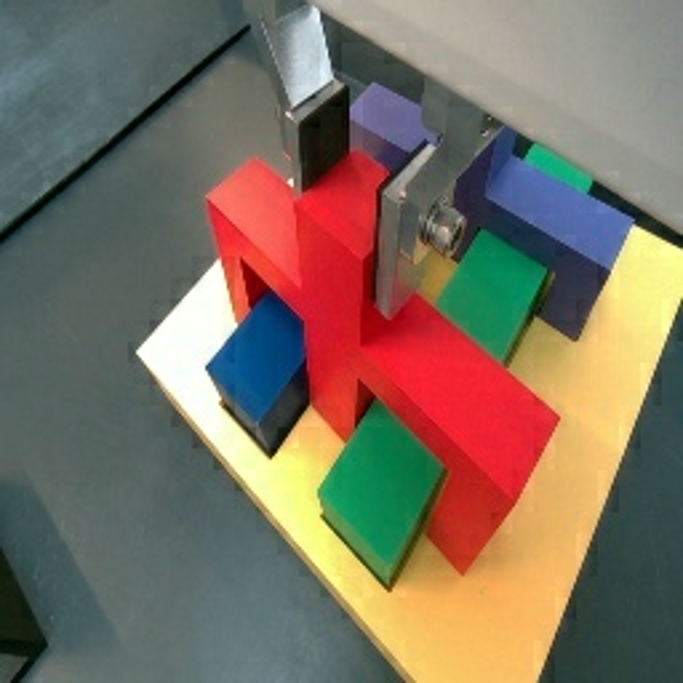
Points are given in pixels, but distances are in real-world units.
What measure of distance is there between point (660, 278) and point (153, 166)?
40.2 cm

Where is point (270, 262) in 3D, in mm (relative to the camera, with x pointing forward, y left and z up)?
(181, 27, 25)

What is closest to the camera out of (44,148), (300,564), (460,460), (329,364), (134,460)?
(460,460)

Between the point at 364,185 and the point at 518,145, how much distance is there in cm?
25.4

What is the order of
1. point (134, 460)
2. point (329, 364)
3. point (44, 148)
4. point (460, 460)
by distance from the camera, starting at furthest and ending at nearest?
point (44, 148)
point (134, 460)
point (329, 364)
point (460, 460)

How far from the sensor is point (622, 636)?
8.21 inches

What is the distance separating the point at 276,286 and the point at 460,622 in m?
0.132

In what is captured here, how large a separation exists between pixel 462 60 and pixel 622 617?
0.778 ft

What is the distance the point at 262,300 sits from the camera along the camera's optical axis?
0.697ft

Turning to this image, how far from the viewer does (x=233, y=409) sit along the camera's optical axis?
0.208 m

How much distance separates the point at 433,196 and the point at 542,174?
5.13 inches

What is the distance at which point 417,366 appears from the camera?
152mm

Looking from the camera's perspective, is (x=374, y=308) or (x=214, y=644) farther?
(x=214, y=644)

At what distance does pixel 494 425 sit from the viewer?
0.465 feet

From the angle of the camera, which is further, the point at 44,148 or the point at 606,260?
the point at 44,148

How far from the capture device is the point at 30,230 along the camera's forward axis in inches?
14.67

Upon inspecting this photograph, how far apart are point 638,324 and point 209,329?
0.235m

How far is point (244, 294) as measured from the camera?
21.9 cm

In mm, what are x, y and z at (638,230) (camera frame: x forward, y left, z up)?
(244, -181, 49)

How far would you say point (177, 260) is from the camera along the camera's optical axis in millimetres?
341

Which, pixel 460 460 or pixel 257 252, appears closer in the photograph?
pixel 460 460

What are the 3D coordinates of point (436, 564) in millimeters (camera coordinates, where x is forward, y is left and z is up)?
(180, -44, -73)

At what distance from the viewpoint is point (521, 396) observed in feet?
0.480
